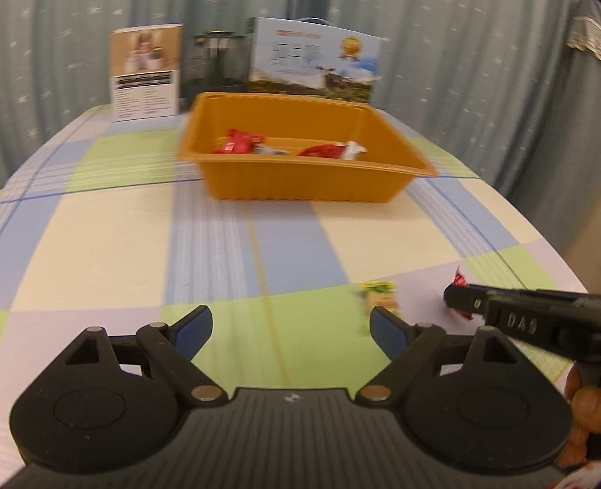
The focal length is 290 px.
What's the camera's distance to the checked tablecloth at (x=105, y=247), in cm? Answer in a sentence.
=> The camera is separated from the checked tablecloth at (x=105, y=247) by 21.7 centimetres.
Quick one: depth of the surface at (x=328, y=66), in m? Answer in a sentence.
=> Along the camera's viewing axis, the surface at (x=328, y=66) is 0.514 metres out.
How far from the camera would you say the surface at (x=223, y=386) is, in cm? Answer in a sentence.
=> From the lens, the surface at (x=223, y=386) is about 15.5 centimetres away.
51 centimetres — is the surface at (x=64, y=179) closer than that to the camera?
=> yes
